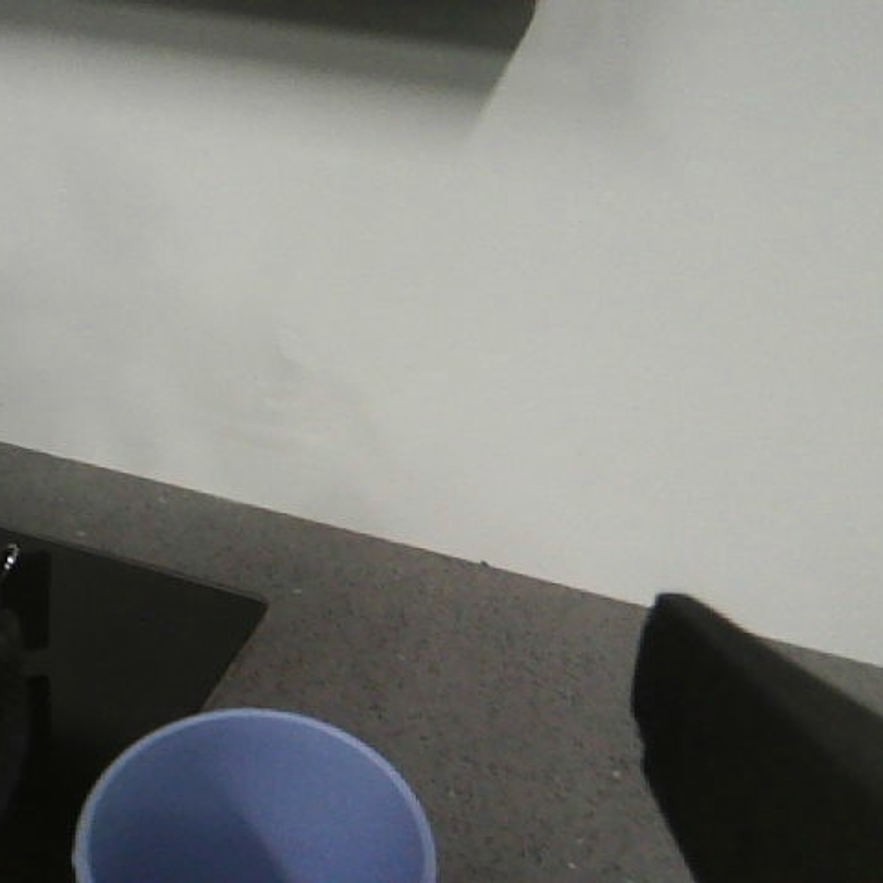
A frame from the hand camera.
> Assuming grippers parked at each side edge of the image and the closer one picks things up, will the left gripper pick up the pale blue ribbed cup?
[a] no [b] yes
b
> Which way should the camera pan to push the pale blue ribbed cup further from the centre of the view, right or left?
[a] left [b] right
b
